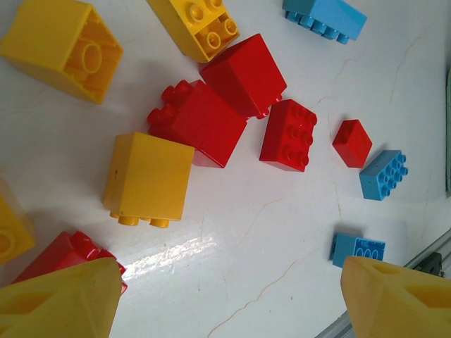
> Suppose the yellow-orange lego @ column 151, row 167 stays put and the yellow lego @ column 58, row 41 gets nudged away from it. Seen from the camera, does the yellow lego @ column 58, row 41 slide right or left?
left
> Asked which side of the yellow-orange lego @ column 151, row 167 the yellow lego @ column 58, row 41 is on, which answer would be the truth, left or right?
left
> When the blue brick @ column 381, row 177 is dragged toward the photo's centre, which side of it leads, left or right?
left
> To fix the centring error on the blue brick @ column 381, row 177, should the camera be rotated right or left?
right
